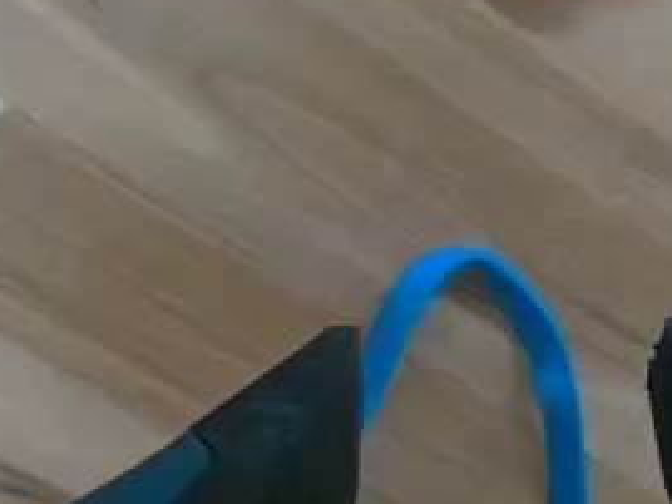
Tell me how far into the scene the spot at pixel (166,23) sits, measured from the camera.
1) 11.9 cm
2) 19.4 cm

1)

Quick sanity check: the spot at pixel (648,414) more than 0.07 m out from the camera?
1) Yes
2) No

1)

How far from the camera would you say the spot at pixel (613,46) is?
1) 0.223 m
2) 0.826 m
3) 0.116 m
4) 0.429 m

3)

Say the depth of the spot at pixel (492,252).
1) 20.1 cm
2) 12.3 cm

2)

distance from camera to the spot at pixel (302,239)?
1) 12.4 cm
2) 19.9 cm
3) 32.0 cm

1)

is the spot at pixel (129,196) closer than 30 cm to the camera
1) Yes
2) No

1)

